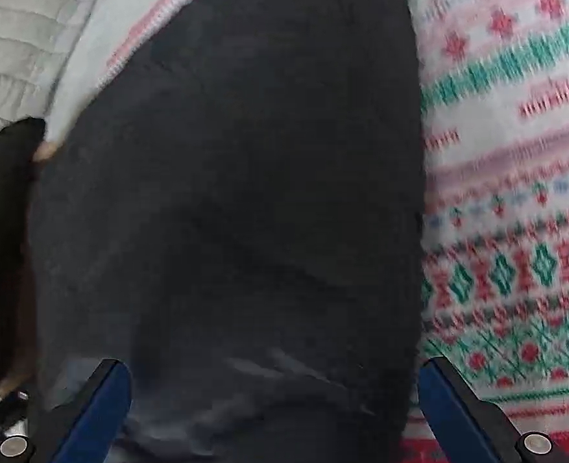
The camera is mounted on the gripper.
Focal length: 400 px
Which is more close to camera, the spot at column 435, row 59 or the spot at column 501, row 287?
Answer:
The spot at column 501, row 287 is nearer.
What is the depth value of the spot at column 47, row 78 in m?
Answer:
Around 0.932 meters.
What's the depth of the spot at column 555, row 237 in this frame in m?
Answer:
0.139 meters.
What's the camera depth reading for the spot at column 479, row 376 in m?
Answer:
It's roughly 0.148 meters from the lens.
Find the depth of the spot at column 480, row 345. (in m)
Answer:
0.151 meters, roughly.
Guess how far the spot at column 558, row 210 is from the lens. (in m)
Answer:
Roughly 0.140 meters.
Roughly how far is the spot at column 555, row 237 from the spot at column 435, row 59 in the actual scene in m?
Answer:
Best guess: 0.116 meters.
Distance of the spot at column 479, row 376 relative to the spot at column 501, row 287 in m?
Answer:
Approximately 0.038 meters.
